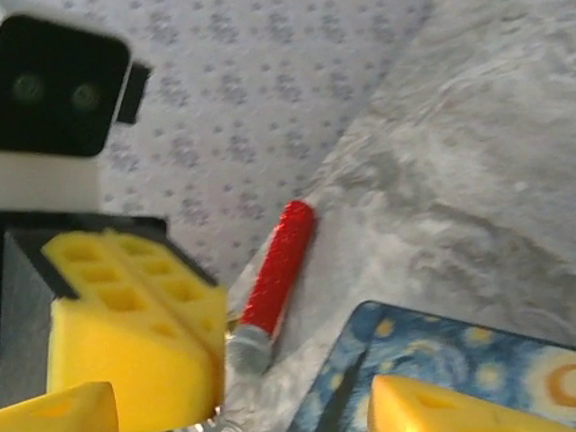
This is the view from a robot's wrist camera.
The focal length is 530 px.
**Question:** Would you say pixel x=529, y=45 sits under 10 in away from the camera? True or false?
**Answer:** false

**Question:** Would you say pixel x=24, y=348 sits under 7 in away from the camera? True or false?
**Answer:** true

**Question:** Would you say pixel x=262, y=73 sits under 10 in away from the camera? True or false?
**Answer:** false

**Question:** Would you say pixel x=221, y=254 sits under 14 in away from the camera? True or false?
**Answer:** false

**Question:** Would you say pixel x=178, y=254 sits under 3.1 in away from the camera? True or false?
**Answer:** false

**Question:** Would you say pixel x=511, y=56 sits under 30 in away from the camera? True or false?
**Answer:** true

